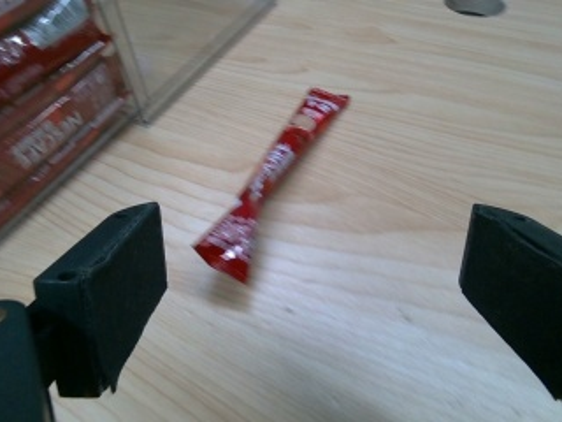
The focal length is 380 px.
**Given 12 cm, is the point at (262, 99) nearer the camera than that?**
nope

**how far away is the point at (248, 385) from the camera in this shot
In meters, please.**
0.141 m from the camera.

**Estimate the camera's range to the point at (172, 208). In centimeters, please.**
The camera is 19.5 cm from the point at (172, 208).

